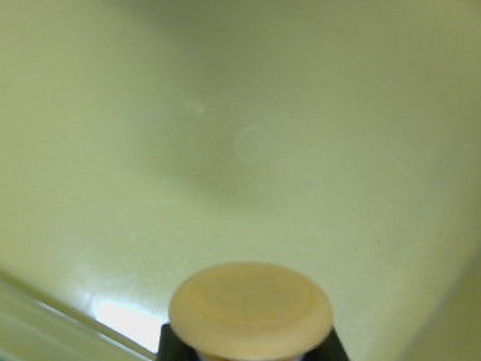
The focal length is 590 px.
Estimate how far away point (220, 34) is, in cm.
23.9
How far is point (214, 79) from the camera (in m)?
0.243
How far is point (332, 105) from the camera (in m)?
0.247
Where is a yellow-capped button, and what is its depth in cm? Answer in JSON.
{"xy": [241, 312], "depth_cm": 14.1}
